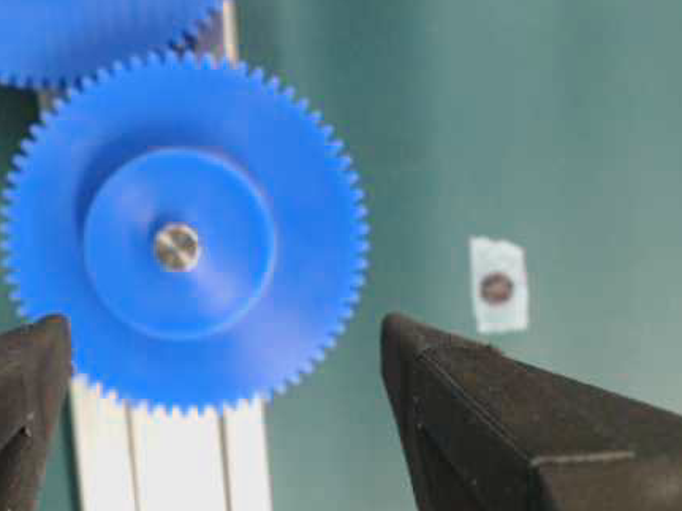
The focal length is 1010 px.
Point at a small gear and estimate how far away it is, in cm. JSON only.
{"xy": [184, 211], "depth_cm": 26.6}
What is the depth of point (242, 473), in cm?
34.6
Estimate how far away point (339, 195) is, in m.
0.271
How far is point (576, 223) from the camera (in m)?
0.340
